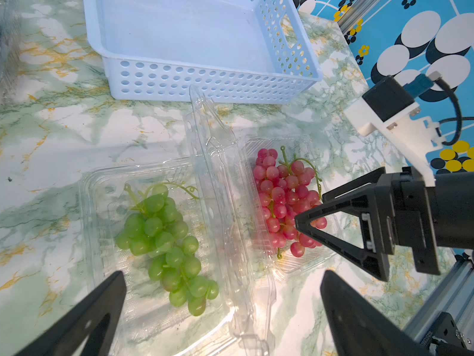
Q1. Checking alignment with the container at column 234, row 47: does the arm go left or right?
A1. Right

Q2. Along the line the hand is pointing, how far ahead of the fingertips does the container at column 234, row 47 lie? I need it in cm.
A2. About 39.1 centimeters

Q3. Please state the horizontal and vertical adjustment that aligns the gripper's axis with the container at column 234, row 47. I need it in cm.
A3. Right: 3.0 centimeters, up: 10.7 centimeters

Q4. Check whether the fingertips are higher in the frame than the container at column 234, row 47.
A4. No

